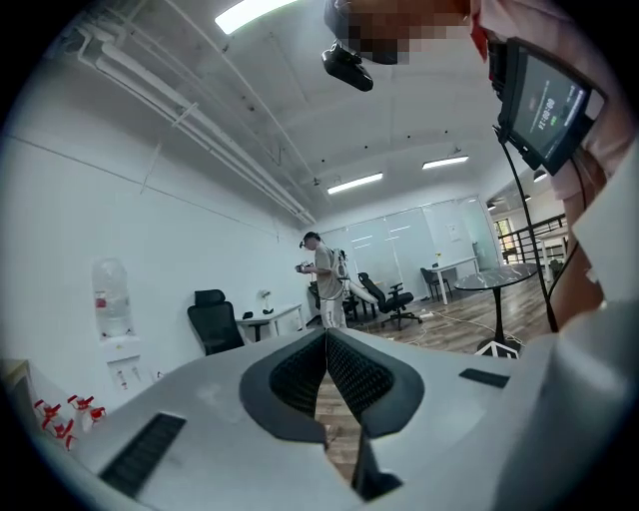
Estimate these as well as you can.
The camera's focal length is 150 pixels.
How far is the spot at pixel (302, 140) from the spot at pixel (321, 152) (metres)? 0.57 meters
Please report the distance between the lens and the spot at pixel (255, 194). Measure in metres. 2.65 meters
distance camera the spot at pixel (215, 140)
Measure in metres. 1.25 meters
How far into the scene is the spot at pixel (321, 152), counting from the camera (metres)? 2.93 meters
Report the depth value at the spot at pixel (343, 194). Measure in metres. 4.15 meters
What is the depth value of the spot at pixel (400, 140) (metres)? 2.80 meters
